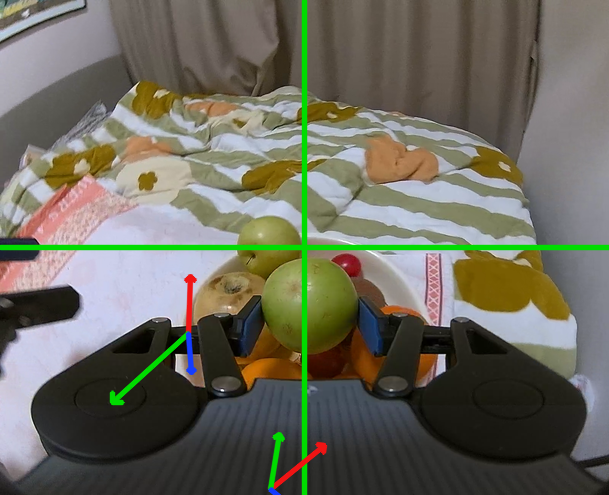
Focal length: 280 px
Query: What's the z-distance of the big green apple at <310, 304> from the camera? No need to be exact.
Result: 119mm.
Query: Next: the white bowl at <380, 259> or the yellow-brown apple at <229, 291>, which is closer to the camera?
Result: The yellow-brown apple.
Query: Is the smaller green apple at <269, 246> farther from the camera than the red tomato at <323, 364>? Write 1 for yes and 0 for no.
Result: 1
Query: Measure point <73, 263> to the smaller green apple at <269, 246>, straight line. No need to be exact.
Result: 310mm.
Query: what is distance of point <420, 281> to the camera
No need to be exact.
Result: 271mm.
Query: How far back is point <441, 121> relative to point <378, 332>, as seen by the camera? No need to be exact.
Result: 1029mm.
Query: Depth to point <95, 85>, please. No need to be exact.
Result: 1074mm.
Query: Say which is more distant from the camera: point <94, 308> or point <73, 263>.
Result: Point <73, 263>.
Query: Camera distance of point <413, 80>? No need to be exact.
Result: 1043mm.
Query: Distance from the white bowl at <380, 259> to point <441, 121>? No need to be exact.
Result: 1164mm.
